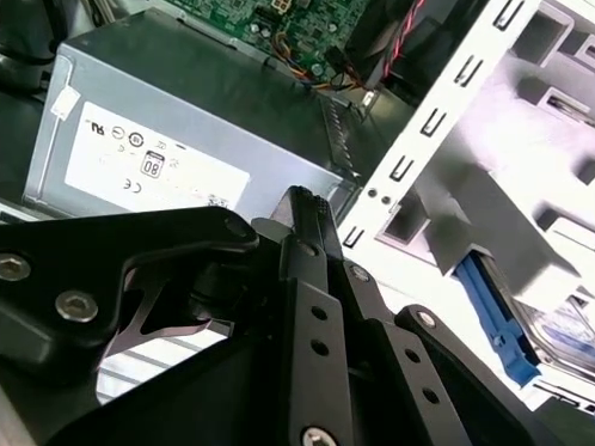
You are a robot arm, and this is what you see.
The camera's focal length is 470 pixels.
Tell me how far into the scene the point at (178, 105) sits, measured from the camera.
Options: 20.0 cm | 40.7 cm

20.0 cm

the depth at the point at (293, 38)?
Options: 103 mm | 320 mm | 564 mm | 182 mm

320 mm

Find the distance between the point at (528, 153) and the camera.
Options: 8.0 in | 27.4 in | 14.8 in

14.8 in

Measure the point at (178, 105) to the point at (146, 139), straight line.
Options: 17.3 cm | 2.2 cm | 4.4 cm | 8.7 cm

2.2 cm

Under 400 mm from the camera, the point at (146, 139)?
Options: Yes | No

Yes

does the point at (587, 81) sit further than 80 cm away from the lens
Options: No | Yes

No

